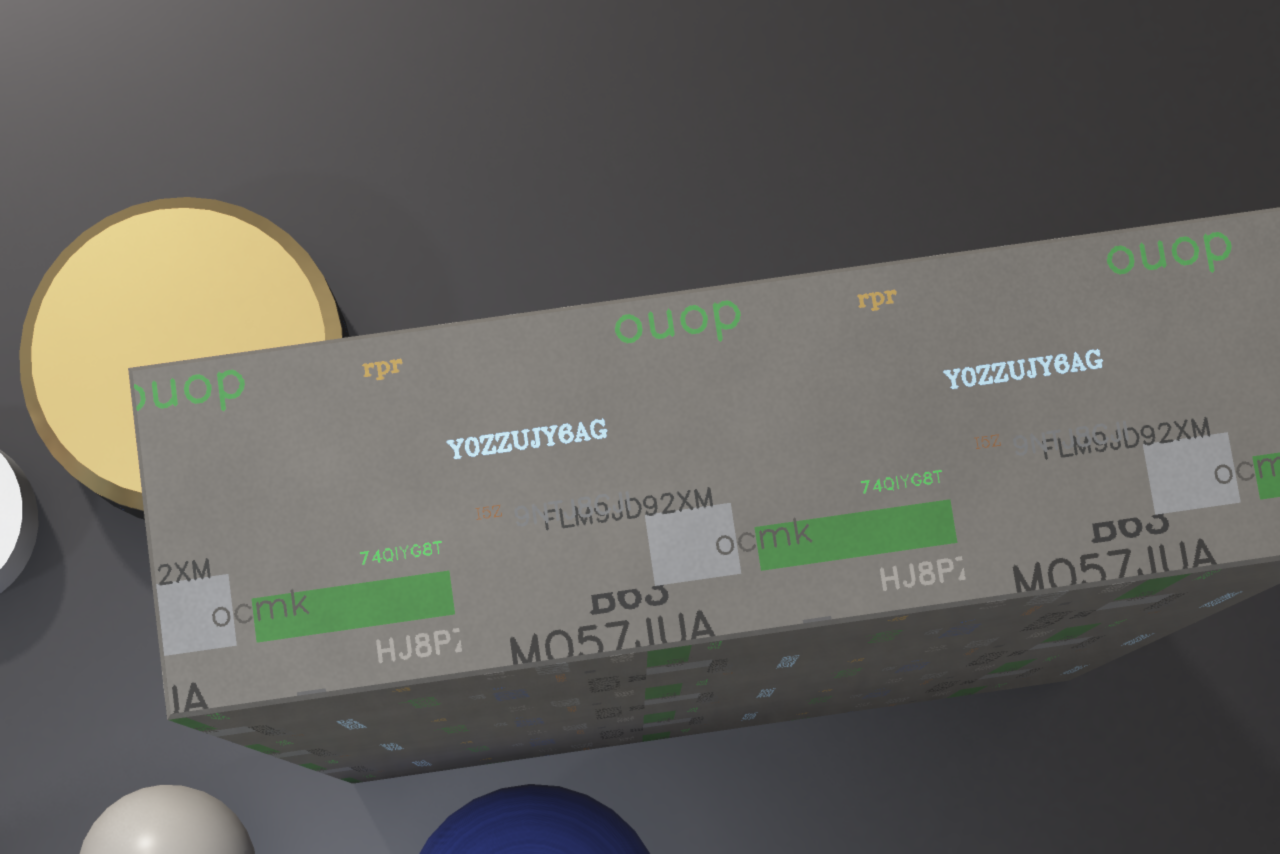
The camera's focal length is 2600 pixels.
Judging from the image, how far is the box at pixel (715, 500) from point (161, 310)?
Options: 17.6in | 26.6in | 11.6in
11.6in
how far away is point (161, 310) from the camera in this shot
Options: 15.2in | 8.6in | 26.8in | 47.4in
26.8in
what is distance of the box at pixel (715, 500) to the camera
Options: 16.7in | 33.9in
16.7in
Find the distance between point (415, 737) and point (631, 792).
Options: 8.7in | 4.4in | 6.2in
6.2in
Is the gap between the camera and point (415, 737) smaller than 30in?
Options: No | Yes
Yes
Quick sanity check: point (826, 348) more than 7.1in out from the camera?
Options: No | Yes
Yes
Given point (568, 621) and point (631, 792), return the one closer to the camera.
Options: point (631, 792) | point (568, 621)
point (568, 621)
